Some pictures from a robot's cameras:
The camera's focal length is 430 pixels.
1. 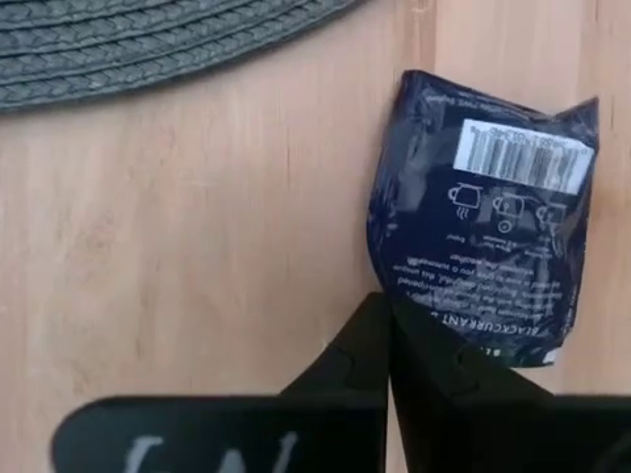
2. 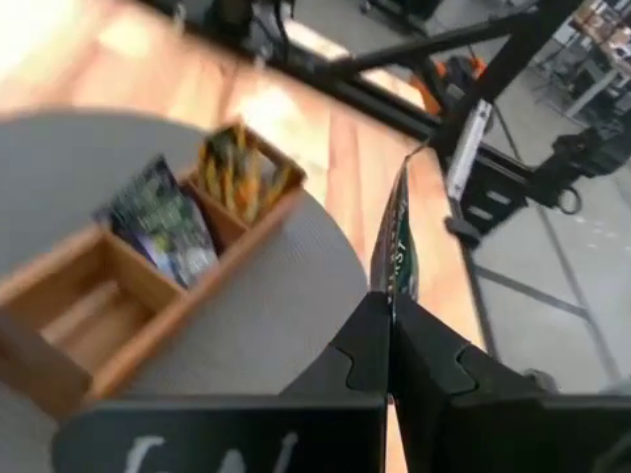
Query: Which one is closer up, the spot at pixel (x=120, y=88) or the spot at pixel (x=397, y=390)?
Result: the spot at pixel (x=397, y=390)
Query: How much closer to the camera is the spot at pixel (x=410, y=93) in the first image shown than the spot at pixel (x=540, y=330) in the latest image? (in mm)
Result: 1852 millimeters
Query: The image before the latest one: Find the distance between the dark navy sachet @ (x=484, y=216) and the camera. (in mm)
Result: 98 millimeters
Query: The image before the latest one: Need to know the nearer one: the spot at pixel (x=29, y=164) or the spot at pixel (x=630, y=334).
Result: the spot at pixel (x=29, y=164)
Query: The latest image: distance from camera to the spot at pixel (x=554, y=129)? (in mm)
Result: 4062 millimeters
